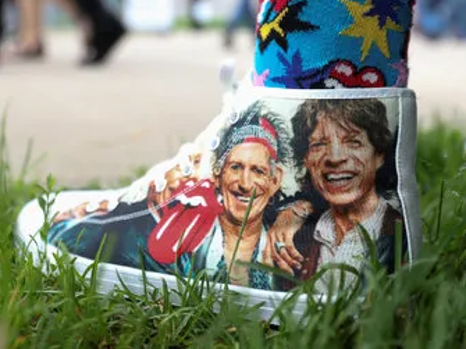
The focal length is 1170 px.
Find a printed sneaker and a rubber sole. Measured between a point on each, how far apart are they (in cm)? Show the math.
Printed sneaker: pixel (253, 200), depth ≈ 72.1 cm
Rubber sole: pixel (143, 277), depth ≈ 72.0 cm
Offset across the image ≈ 8.3 cm
Depth offset = 72.1 - 72.0 = 0.1 cm
Total distance = sqrt(offset across the image^2 + depth offset^2) = sqrt(8.3^2 + 0.1^2) = 8.3 cm
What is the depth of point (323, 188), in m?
0.712
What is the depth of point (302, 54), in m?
0.724
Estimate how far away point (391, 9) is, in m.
0.729
